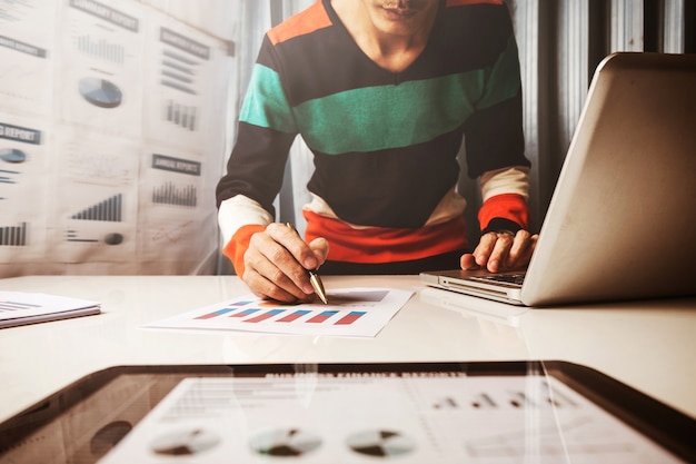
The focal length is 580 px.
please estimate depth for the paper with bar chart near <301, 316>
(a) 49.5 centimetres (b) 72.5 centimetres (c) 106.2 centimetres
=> b
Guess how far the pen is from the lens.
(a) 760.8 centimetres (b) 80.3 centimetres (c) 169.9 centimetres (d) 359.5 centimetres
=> b
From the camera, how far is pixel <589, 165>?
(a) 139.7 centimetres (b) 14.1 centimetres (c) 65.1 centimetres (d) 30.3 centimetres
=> c
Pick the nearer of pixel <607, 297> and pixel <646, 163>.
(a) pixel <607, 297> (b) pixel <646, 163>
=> b
